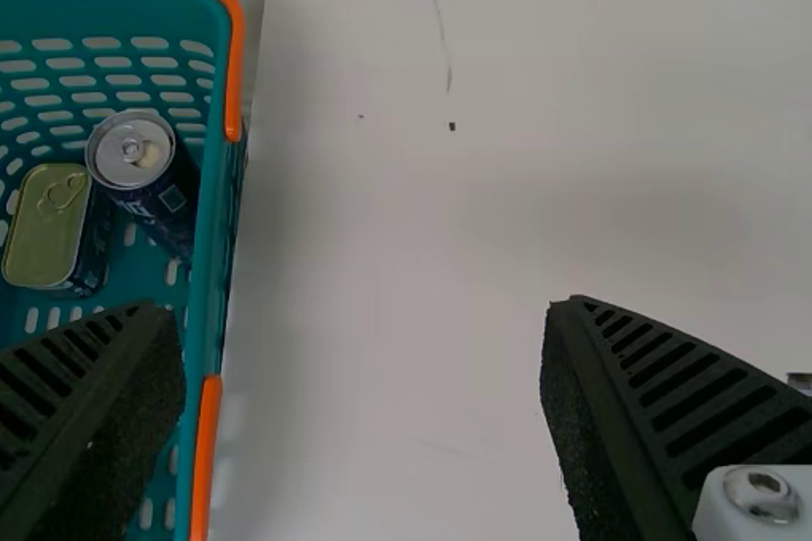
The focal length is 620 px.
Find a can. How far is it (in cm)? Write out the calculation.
Location: (137, 158)
Edge pixels: (127, 210), (187, 150)
Size in the image = sqrt((187 - 127)^2 + (210 - 150)^2) = 85 px
Actual size ≈ 5.1 cm
Depth = focal length * actual size / size in the image = 620 * 5.1 / 85 = 37.2 cm
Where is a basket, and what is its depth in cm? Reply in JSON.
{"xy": [13, 61], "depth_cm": 42.8}
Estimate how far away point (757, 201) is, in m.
0.377
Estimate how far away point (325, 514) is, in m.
0.318
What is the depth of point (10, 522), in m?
0.068
